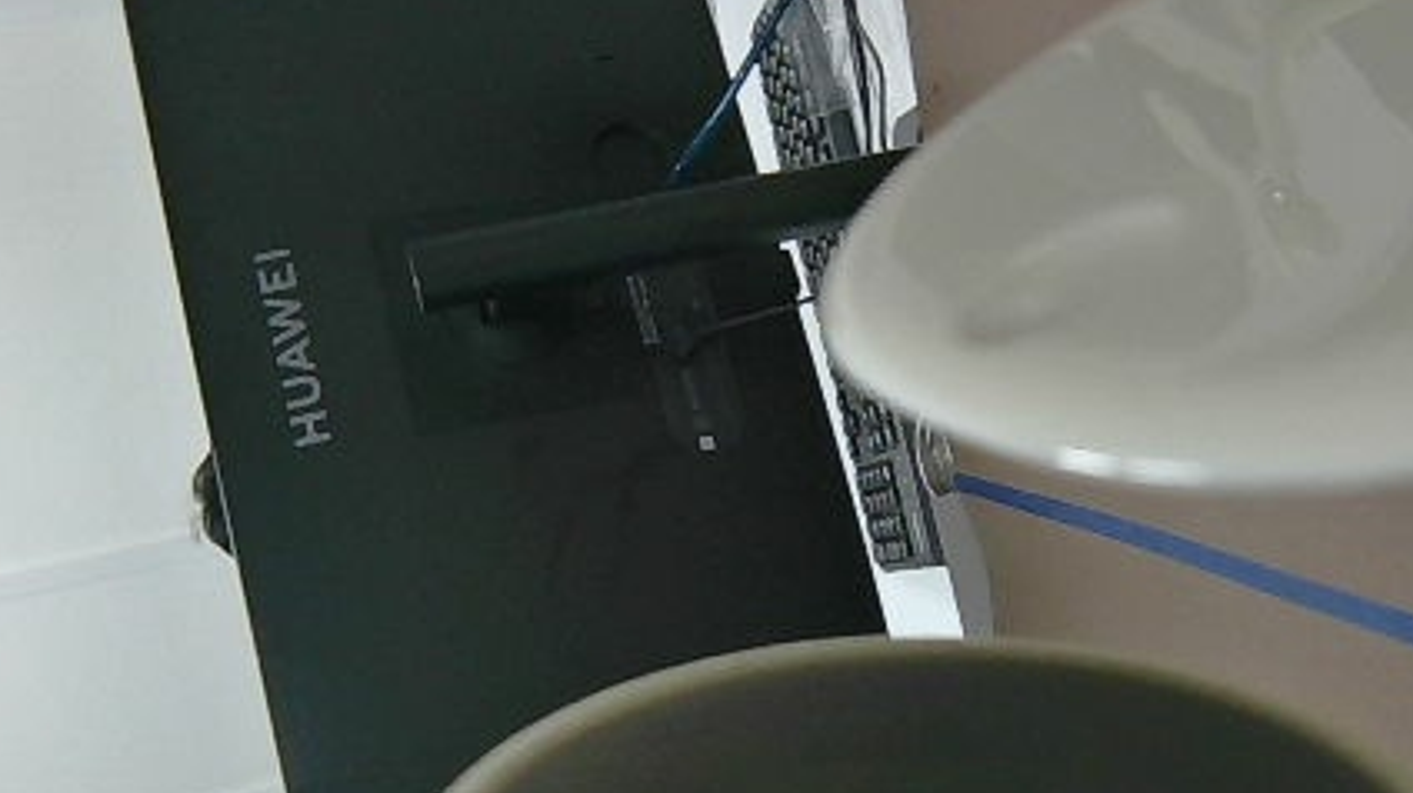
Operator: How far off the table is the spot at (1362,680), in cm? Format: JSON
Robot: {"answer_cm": 0.0}
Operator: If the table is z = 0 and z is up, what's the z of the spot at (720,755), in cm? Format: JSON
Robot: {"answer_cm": 24.9}
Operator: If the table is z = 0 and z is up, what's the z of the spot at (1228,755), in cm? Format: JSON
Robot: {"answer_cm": 19.9}
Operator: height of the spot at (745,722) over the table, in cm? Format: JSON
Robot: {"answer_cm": 24.5}
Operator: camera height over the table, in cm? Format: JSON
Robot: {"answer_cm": 27.5}
